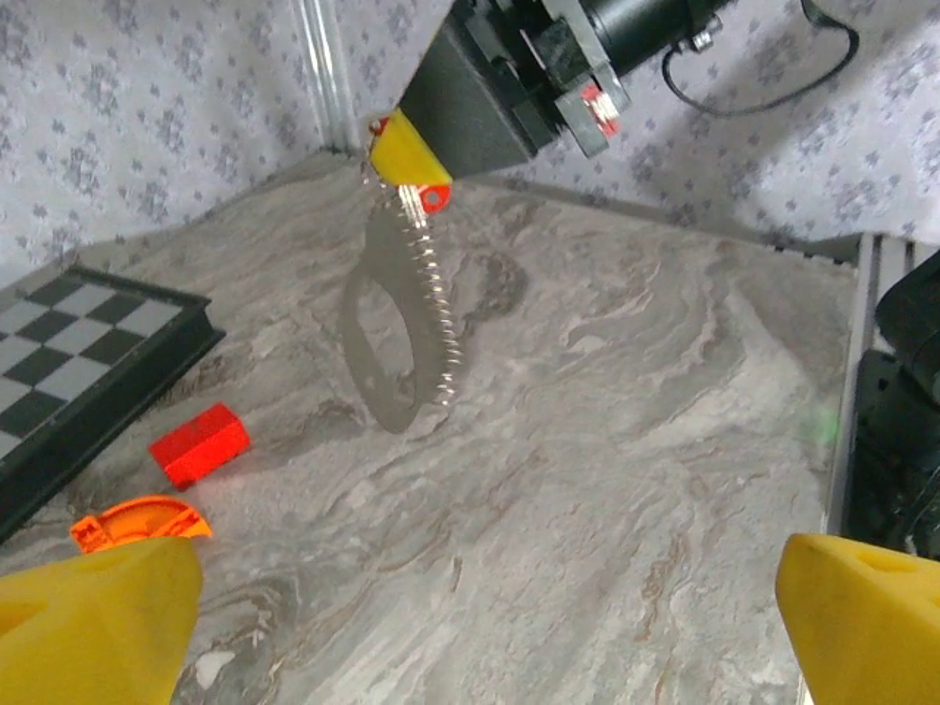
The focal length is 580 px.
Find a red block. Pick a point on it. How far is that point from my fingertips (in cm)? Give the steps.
Where the fingertips would meet: pixel (485, 570), depth ≈ 9.3 cm
Red block: pixel (207, 441), depth ≈ 41.3 cm
Ahead = object depth − fingertip depth = 41.3 − 9.3 = 32.0 cm
Right of the fingertips ≈ -19.5 cm
Down from the fingertips ≈ 2.8 cm
Total distance = √(ahead² + right² + down²) = √(32.0² + (-19.5)² + 2.8²) = 37.6 cm
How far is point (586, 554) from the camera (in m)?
0.366
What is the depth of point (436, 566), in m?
0.366
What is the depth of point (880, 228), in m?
0.618
